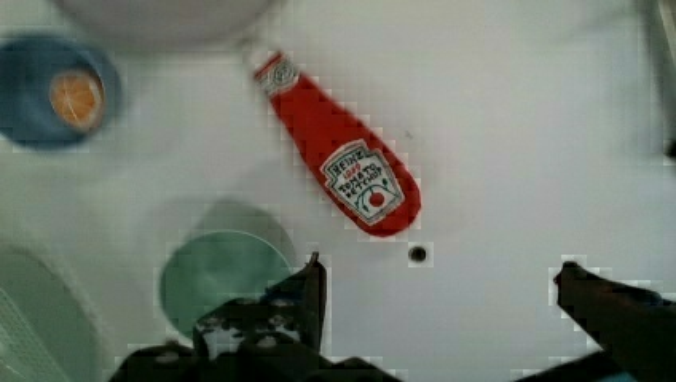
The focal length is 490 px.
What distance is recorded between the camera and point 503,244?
0.470 m

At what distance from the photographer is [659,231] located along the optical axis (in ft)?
1.514

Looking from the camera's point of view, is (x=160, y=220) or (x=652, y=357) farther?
(x=160, y=220)

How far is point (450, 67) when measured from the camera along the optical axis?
472 mm

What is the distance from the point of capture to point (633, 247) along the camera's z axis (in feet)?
1.509

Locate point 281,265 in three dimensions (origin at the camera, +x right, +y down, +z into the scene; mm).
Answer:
(-61, 75, 476)

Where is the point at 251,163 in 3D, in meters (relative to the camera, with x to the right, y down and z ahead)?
(-0.092, -0.024, 0.488)

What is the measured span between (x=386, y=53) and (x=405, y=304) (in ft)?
0.778

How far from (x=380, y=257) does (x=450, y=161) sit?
0.117 metres

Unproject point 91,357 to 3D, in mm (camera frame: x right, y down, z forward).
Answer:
(-241, 162, 474)

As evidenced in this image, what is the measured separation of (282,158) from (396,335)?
200mm

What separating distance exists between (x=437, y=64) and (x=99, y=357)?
428mm

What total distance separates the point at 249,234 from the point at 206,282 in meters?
0.061

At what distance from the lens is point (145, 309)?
1.594 feet

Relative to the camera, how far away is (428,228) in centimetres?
47.7

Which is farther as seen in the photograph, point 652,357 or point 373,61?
point 373,61

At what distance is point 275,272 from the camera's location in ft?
1.558

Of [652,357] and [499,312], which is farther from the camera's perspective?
[499,312]

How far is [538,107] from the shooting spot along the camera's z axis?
19.20 inches

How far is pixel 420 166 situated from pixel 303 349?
0.400 metres

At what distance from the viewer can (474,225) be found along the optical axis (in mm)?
476
